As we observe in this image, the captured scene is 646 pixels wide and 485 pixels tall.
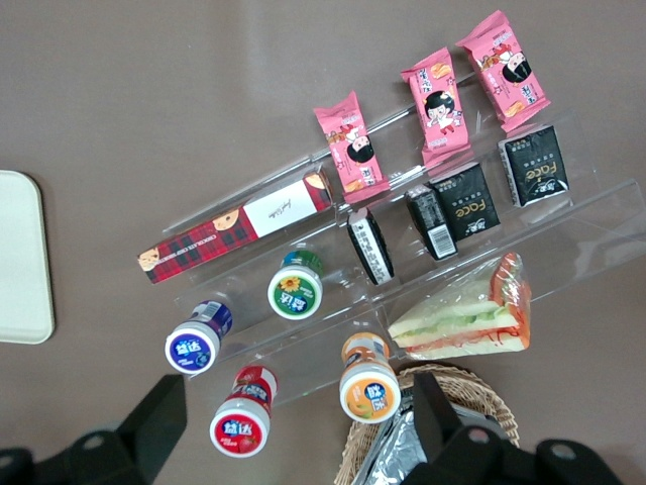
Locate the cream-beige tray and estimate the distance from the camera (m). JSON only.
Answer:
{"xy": [20, 258], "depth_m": 0.578}

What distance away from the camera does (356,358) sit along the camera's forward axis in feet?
1.248

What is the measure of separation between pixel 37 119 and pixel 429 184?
533 millimetres

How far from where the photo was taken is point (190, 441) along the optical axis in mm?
647

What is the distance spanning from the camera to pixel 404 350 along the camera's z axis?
417mm

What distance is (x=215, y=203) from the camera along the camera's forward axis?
548 mm

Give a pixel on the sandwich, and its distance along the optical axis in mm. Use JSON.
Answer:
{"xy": [464, 318], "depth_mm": 331}

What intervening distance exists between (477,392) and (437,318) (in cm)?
27.1

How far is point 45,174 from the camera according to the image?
21.62 inches

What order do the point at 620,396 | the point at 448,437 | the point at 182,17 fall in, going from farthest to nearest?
1. the point at 620,396
2. the point at 182,17
3. the point at 448,437

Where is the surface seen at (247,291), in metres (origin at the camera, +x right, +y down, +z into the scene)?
(-0.113, 0.069, 0.550)

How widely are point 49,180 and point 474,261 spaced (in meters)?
0.579

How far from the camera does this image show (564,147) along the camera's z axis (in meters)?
0.510

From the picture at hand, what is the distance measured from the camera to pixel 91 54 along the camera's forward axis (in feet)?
1.668

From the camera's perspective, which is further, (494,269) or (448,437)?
(494,269)

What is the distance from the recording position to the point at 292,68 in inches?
19.79

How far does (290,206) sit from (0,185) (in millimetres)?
448

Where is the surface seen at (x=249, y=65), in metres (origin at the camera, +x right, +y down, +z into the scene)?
(-0.101, -0.232, 0.504)
